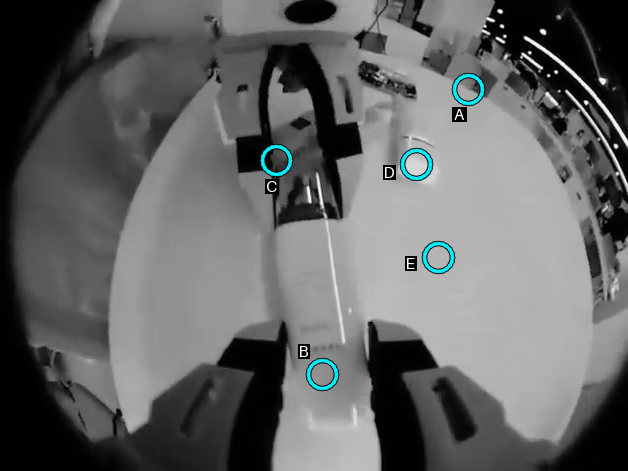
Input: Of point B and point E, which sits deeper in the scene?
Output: Point E.
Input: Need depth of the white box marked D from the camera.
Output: 0.167 metres.
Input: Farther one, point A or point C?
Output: Point A.
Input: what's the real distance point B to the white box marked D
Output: 0.176 metres.
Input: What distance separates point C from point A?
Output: 0.710 metres.
